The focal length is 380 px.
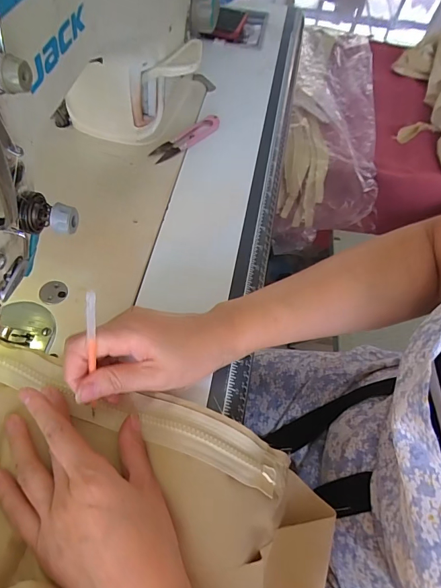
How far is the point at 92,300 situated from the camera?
22.1cm

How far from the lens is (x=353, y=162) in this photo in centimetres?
75.6

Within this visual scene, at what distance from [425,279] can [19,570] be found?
357mm

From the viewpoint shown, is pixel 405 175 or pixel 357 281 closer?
pixel 357 281

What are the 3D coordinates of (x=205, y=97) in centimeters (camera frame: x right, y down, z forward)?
(-2.2, -25.7, 51.7)

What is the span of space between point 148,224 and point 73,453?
9.50 inches

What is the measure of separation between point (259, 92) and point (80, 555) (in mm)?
547

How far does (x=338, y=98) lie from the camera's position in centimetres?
84.2

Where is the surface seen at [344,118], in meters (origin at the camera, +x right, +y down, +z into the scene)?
(0.254, -0.360, 0.830)

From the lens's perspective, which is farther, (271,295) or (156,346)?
(271,295)

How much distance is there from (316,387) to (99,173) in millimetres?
357

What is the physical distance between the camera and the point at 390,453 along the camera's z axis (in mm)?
289

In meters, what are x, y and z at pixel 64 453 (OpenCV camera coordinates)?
(-0.096, 0.098, 0.218)

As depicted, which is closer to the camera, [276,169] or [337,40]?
[276,169]

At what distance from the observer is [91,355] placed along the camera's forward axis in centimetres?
24.7

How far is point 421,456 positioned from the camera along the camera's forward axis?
0.672 ft

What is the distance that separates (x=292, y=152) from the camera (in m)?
0.75

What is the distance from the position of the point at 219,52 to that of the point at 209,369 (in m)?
0.49

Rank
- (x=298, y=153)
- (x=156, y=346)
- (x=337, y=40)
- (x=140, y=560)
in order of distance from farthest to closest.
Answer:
(x=337, y=40)
(x=298, y=153)
(x=156, y=346)
(x=140, y=560)

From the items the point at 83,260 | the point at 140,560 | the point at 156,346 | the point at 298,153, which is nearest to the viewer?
the point at 140,560

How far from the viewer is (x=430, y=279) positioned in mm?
321

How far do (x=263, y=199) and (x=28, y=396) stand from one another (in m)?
0.31

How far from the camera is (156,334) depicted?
0.25 metres
